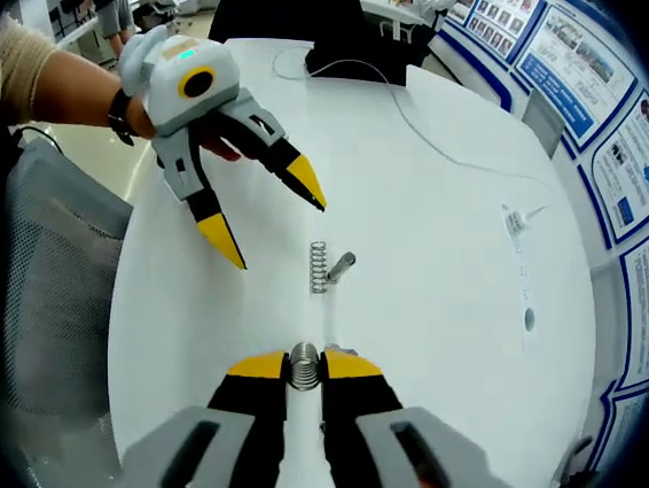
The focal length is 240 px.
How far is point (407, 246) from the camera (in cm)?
27.3
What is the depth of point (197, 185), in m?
0.167
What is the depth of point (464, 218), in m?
0.306
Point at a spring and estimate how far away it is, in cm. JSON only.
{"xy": [319, 281], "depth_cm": 23.9}
